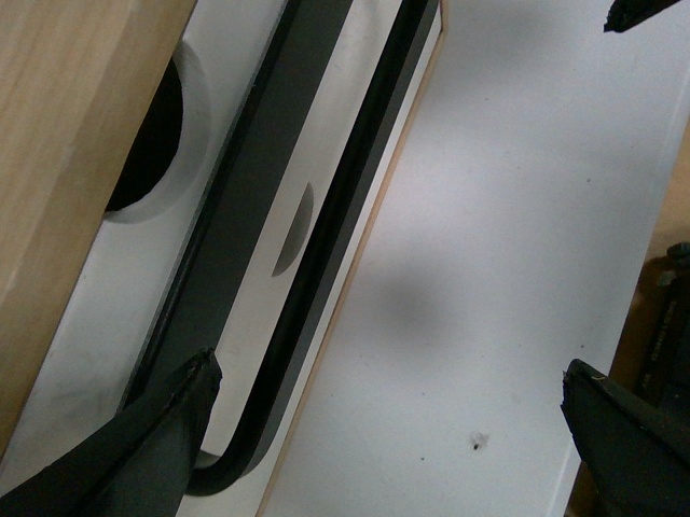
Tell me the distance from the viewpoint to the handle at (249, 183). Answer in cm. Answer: 12
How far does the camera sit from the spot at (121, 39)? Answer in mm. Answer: 76
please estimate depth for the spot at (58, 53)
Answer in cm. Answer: 8
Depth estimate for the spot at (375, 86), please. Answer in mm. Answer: 127
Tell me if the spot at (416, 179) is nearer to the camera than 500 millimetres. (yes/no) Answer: Yes.
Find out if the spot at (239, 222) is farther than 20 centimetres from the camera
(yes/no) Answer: No.
